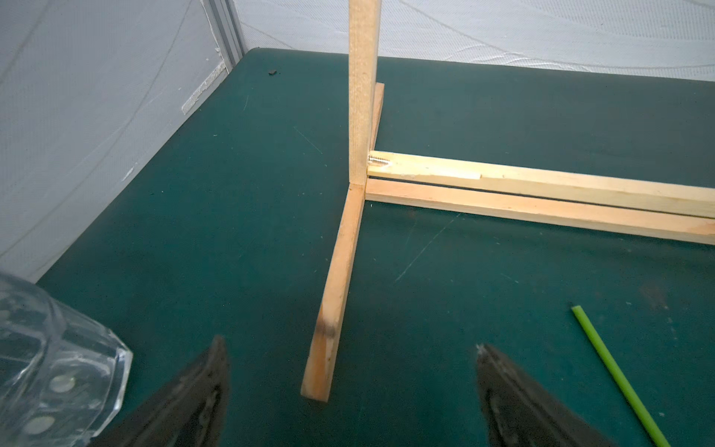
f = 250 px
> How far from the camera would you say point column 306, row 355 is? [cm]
14.1 cm.
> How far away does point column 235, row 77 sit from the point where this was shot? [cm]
33.6 cm.
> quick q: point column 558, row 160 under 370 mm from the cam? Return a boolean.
True
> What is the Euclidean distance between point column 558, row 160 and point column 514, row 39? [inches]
7.9 in.
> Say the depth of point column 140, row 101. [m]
0.285 m.
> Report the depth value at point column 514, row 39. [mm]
331 mm.
